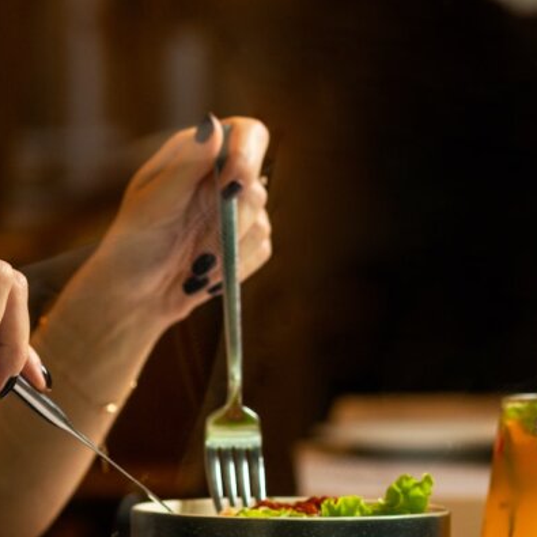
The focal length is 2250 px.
Operator: What is the length of the silver fork at (233, 418) at its widest or tallest, whichever is longer?
(a) 39.0 centimeters (b) 19.5 centimeters (c) 9.8 centimeters
Robot: b
